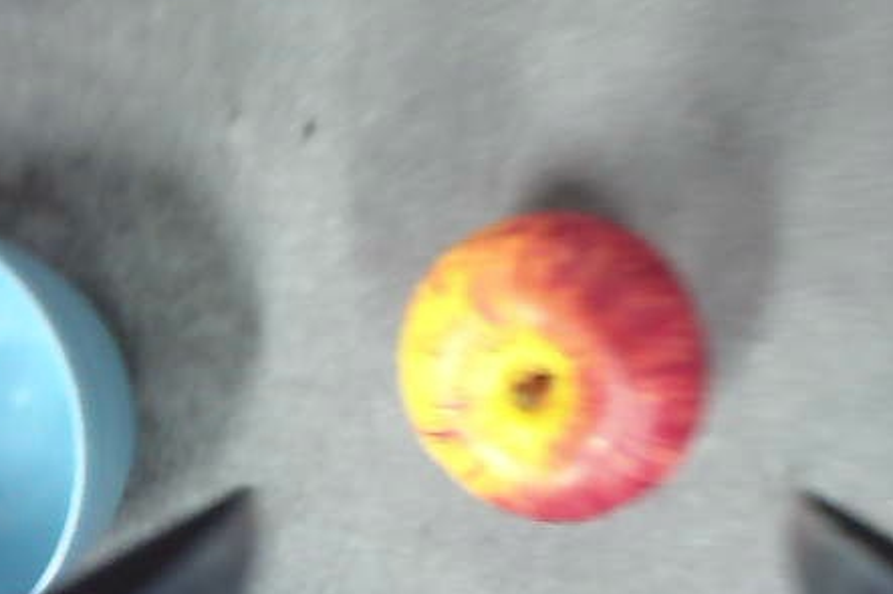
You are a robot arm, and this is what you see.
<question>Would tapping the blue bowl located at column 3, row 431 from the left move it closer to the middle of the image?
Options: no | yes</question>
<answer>yes</answer>
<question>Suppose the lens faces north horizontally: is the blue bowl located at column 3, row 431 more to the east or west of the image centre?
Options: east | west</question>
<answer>west</answer>
